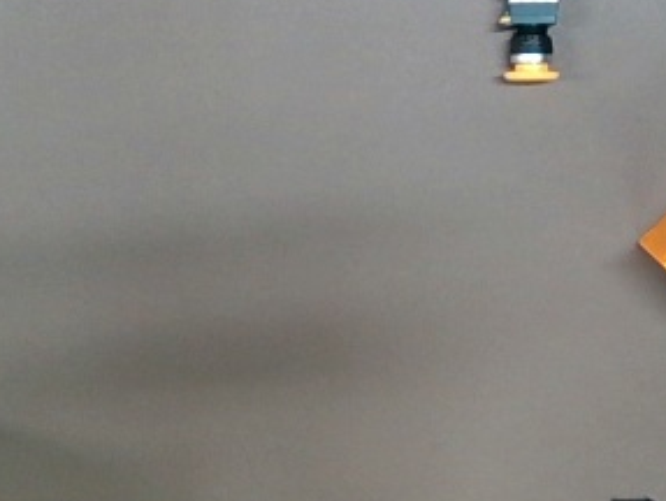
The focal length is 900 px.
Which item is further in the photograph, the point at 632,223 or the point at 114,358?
the point at 114,358

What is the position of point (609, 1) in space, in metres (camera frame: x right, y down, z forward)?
(0.192, -0.174, 0.604)

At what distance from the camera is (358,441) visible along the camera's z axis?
69.7 centimetres

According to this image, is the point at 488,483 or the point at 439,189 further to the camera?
the point at 488,483

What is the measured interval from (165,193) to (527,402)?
1.021 feet

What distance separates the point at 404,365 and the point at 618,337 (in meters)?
0.16

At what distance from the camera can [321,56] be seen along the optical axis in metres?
0.63

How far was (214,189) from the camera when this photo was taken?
2.178ft

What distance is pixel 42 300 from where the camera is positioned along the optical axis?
27.43 inches

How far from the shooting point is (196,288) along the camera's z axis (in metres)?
0.68

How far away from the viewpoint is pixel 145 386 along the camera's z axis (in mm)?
704

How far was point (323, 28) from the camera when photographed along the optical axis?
629mm

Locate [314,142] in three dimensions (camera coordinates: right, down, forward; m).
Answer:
(-0.013, -0.078, 0.648)

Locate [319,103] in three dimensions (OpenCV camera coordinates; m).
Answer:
(-0.009, -0.106, 0.641)

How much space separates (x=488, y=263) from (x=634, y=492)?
21.4cm

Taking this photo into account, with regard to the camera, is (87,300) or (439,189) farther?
(87,300)

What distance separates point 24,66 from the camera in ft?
2.16

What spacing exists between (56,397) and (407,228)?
300mm

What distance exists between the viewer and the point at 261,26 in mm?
633

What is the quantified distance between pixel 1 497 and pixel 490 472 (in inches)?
15.10

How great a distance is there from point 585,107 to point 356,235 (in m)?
0.19
